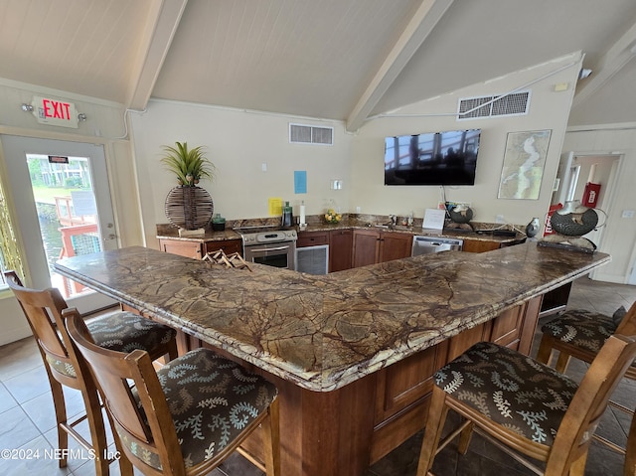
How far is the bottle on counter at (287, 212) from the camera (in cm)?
410.5
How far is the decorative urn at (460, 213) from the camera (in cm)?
373.4
